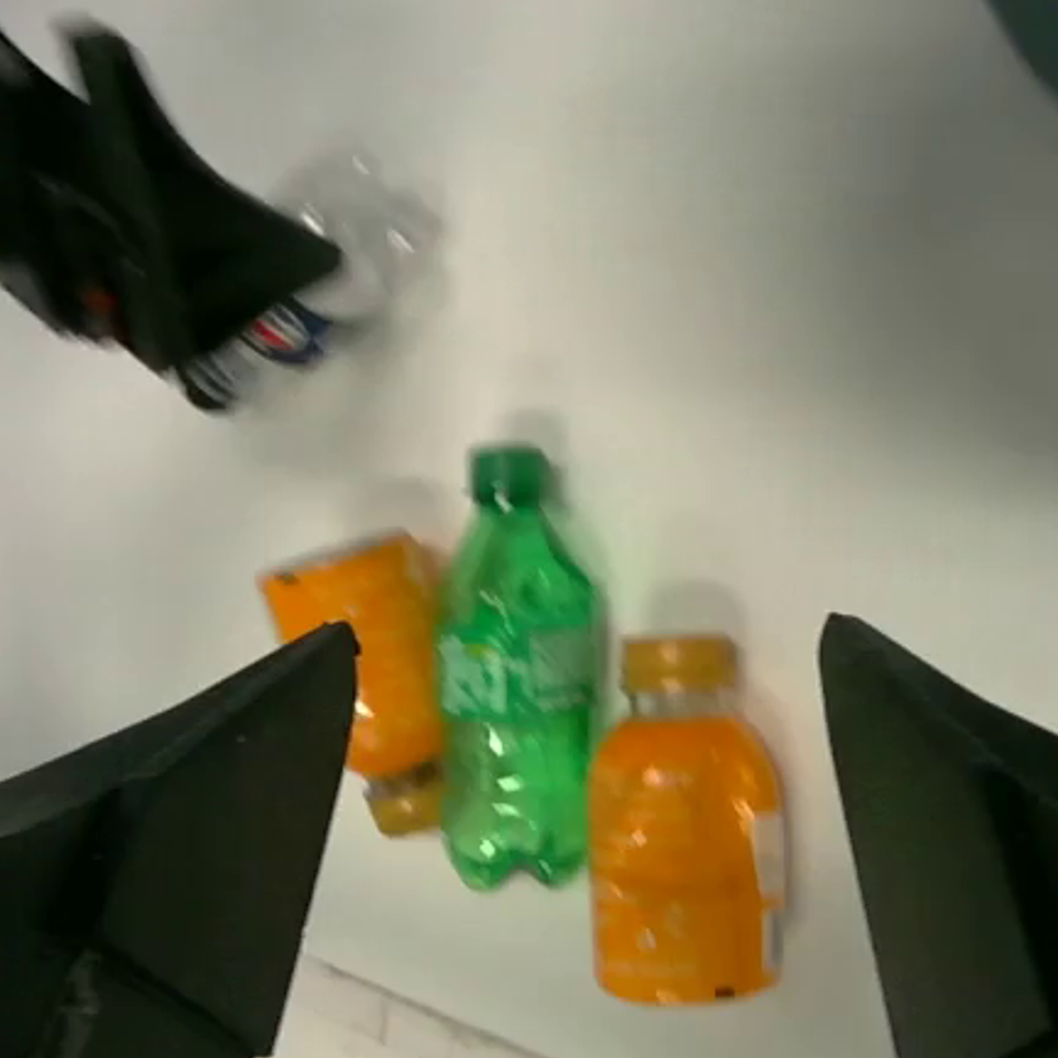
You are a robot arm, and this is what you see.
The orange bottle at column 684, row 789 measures 0.062 metres across.
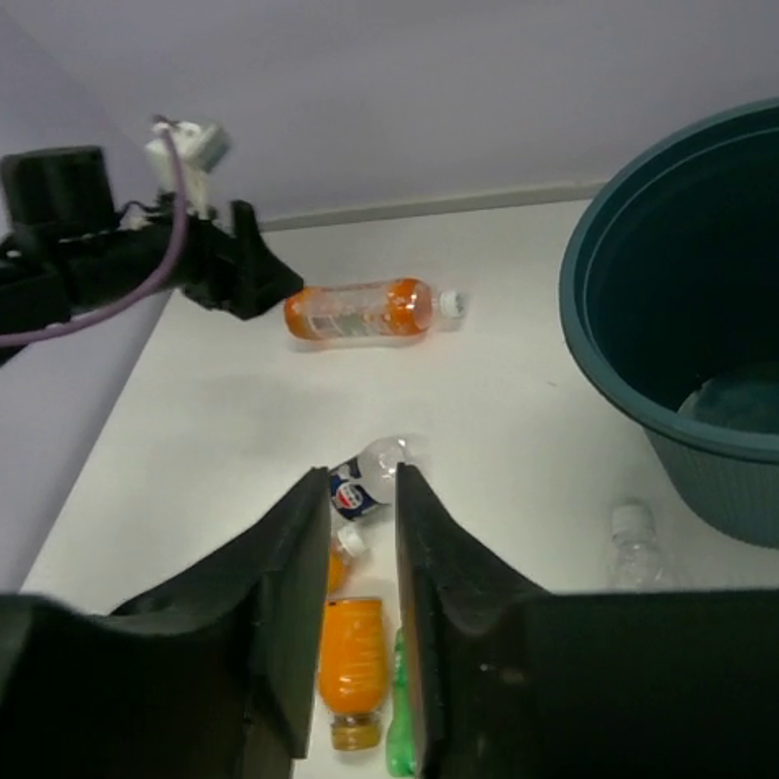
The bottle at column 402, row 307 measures 0.057 metres across.
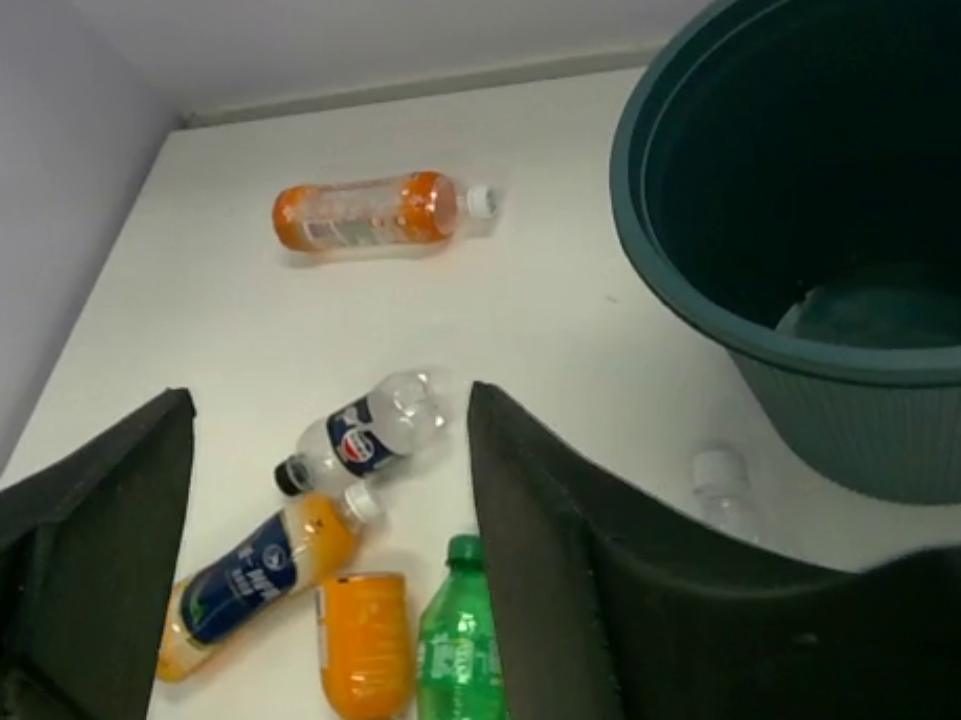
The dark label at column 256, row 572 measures 0.048 metres across.
